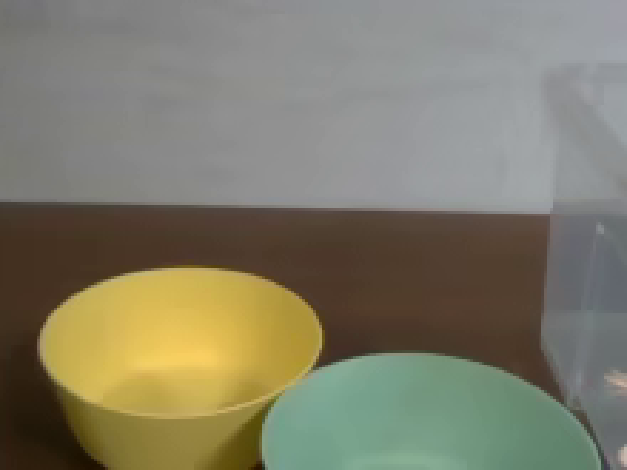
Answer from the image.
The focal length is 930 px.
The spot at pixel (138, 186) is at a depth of 628 millimetres.
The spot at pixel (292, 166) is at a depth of 623 millimetres.
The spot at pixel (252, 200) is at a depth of 632 millimetres.
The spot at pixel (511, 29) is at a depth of 587 millimetres.
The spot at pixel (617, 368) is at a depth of 354 millimetres.
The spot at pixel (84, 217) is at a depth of 613 millimetres.
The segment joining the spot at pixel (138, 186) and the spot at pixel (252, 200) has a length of 77 millimetres.
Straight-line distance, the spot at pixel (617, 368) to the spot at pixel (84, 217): 378 millimetres.
